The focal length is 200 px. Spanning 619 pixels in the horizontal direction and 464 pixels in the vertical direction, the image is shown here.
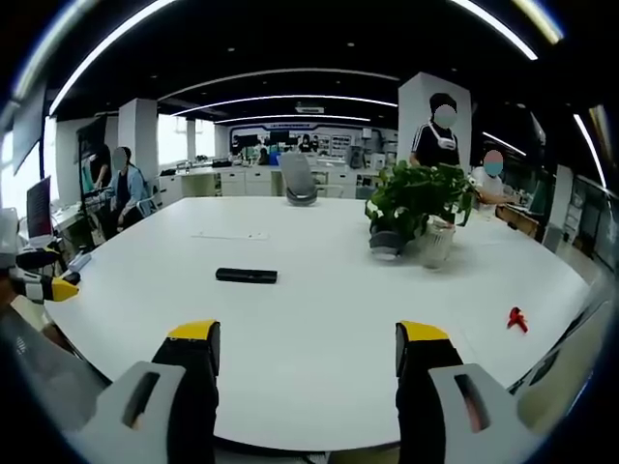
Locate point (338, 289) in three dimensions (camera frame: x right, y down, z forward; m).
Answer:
(0.067, 0.129, 0.441)

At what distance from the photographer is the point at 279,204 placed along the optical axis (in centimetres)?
106.3

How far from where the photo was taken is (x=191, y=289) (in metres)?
0.407

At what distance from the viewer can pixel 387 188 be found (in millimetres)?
608

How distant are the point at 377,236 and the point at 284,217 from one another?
449mm

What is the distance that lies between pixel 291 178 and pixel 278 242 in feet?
3.822

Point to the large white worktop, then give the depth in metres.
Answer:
[319,319], 0.357 metres

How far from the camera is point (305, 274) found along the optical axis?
49.3 cm

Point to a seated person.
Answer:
[124,188]

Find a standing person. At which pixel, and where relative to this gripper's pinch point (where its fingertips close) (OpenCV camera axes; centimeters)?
(438, 136), offset (91.8, -73.3, 99.4)

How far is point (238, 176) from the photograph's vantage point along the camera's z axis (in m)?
2.772

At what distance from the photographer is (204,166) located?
3409 mm

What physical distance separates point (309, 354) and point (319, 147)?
17.473 ft

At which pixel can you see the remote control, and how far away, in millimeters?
[246, 275], 458 millimeters

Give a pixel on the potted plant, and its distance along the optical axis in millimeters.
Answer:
(414, 202), 535 millimeters

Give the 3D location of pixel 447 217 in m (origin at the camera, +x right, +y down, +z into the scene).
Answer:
(0.432, -0.046, 0.527)

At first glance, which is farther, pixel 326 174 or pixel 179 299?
pixel 326 174

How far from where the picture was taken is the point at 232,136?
5.248 metres

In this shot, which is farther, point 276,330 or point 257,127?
point 257,127

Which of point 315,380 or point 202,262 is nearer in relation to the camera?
point 315,380

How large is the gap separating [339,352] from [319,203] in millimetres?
884

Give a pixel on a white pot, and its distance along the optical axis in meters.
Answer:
(435, 242), 0.476 meters

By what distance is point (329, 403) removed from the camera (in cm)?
19.9
